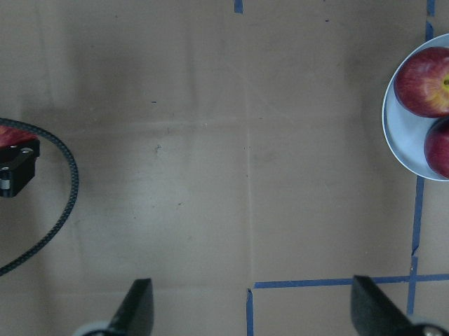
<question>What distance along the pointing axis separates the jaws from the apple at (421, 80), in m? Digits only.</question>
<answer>0.197</answer>
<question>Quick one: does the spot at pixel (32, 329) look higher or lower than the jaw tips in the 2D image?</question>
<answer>lower</answer>
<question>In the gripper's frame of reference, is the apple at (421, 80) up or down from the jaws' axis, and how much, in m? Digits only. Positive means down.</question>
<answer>-0.134</answer>
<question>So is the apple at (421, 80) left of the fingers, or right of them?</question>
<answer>right</answer>
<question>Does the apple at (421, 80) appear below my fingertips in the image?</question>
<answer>no</answer>
